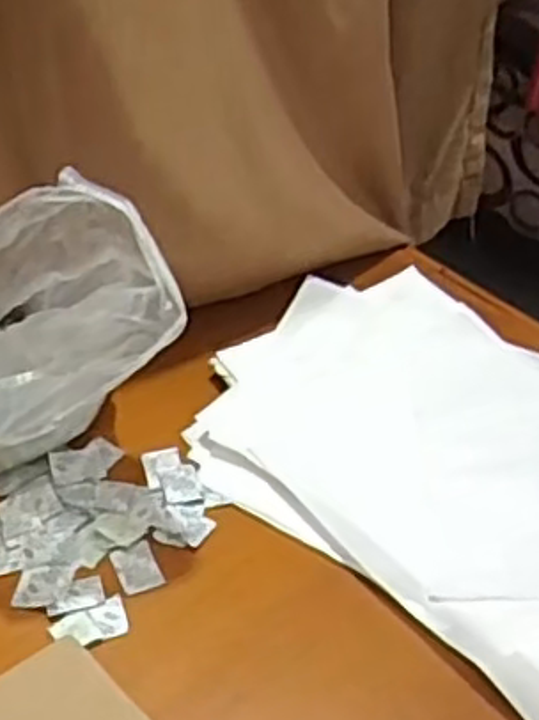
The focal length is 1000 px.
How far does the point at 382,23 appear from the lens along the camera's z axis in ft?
2.675

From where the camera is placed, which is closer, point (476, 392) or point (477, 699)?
point (477, 699)

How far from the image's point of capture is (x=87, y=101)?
26.32 inches

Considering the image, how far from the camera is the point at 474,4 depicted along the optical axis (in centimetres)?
97.2

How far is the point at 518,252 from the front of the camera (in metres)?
2.009

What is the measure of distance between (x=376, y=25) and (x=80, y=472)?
1.364 ft

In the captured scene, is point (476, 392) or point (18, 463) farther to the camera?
point (476, 392)

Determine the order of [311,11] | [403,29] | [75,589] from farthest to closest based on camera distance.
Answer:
1. [403,29]
2. [311,11]
3. [75,589]

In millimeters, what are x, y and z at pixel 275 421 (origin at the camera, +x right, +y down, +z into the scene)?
(5, 49, 784)

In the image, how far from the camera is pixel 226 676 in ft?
2.129

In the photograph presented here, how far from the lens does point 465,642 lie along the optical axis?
2.089 ft

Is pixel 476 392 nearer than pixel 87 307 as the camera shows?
No

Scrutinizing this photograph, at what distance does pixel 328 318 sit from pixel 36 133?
0.299 m

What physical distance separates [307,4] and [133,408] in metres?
0.331

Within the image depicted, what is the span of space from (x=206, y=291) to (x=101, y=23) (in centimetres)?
24.5

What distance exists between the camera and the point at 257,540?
719 mm

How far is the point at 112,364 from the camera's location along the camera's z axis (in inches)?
23.59

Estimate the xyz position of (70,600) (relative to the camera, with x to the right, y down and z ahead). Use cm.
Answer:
(-13.7, 16.5, 67.2)

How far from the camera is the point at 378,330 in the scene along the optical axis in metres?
0.862

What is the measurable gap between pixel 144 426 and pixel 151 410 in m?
0.016

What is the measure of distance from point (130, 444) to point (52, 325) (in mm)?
177

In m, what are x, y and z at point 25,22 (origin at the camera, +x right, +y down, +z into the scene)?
(-0.146, -0.200, 0.618)

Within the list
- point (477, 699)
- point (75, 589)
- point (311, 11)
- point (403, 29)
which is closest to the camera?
point (477, 699)
